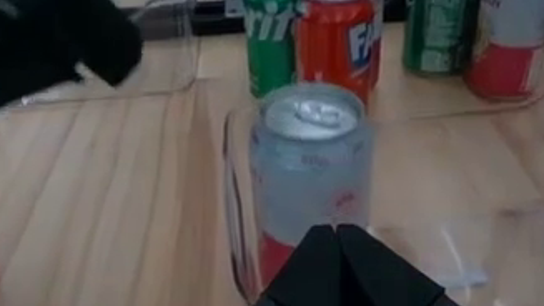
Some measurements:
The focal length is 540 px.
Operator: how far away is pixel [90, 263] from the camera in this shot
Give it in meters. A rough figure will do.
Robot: 0.37 meters
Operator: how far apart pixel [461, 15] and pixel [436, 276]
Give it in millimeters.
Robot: 286 millimeters
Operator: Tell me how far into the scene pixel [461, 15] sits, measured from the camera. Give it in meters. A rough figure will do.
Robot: 0.52 meters
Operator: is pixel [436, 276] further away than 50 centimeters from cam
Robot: nope
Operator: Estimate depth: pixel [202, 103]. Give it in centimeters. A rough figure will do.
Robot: 55 centimeters
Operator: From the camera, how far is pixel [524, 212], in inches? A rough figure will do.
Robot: 15 inches
